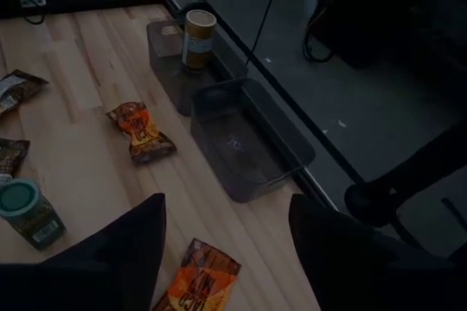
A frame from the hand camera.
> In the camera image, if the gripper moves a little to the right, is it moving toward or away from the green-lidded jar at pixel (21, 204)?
away from
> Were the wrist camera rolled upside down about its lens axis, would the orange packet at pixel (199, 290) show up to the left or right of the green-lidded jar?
left
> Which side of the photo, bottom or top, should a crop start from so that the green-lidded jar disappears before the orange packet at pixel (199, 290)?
top
